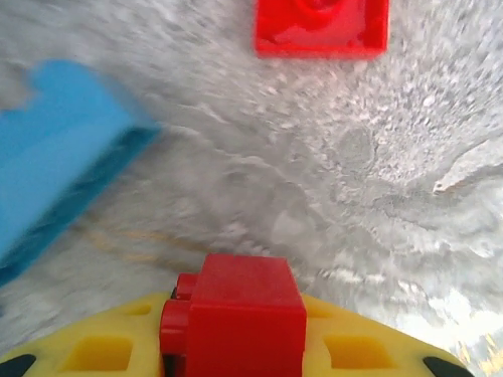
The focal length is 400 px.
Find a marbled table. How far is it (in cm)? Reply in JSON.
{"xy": [378, 178], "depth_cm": 10.8}
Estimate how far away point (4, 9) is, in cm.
11.5
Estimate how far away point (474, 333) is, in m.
0.108
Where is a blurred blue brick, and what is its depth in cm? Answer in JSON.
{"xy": [6, 198], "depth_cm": 8.4}
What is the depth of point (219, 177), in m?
0.112
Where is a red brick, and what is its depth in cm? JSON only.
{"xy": [232, 324], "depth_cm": 6.6}
